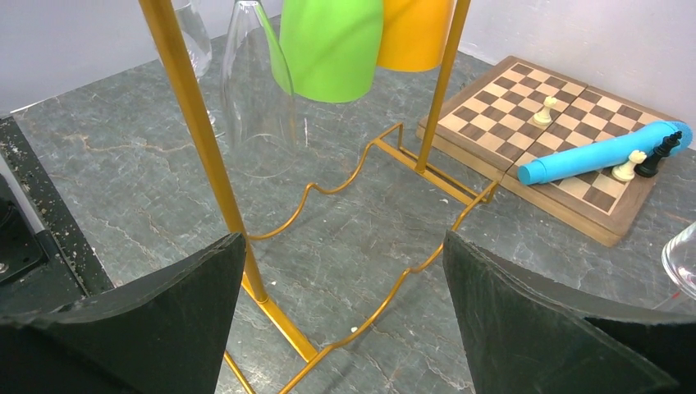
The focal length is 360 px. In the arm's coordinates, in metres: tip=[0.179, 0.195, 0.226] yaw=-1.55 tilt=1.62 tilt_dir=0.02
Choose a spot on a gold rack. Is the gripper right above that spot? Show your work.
Gold rack: pixel (192, 100)
Where the gripper would land: (344, 383)
Offset right in the picture ≈ -0.064 m
Offset up in the picture ≈ 0.043 m
Picture right, in the arm's axes = (cos(yaw), sin(yaw)) = (cos(-1.55), sin(-1.55)) = (0.021, -1.000)
Picture up, in the arm's axes = (-sin(yaw), cos(yaw)) = (1.000, 0.021)
Move = offset right × picture right + offset up × picture up = -0.064 × (0.021, -1.000) + 0.043 × (1.000, 0.021) = (0.042, 0.065) m
New position = tip + move = (0.179, 0.195) + (0.042, 0.065) = (0.221, 0.260) m
Distance to move = √(0.042² + 0.065²) = 0.077 m
Lined up (within 0.02 m)? 0.077 ≥ 0.02, so no
